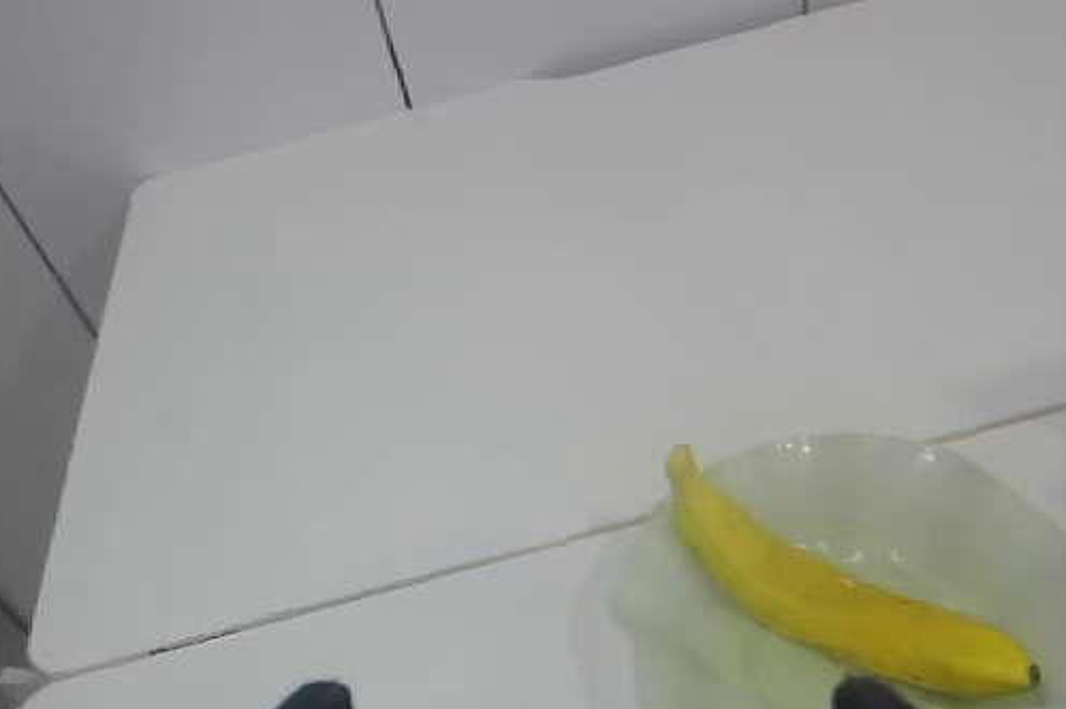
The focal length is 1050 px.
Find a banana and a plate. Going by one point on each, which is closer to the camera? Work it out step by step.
Banana: pixel (881, 631), depth: about 50.5 cm
Plate: pixel (904, 513), depth: about 56.1 cm
Compare the depths: 50.5 < 56.1
Closer to the camera: banana
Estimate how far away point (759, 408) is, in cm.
67.8
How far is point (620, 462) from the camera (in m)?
0.669
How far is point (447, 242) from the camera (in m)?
0.885
